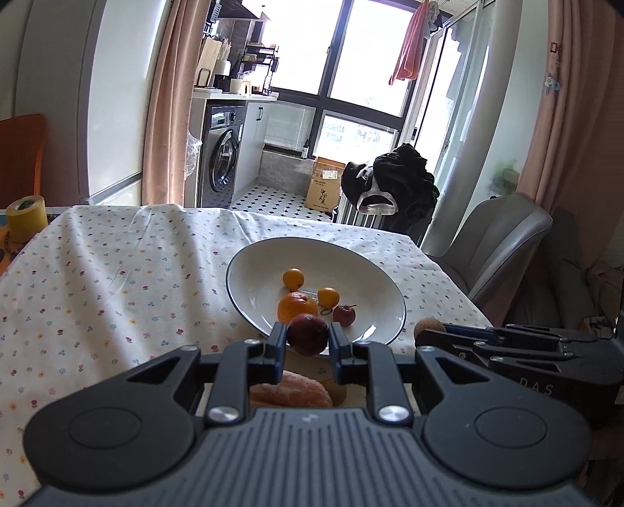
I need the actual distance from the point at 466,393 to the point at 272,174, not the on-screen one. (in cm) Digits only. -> 292.1
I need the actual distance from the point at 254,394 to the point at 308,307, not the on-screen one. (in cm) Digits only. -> 10.8
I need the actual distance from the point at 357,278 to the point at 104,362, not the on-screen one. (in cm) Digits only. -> 31.5
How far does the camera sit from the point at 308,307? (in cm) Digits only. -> 28.5
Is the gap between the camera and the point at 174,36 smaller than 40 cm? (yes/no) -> No.
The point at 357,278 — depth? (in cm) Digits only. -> 38.3
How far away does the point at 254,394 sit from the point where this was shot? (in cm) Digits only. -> 20.3
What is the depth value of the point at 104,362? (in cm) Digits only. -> 19.9
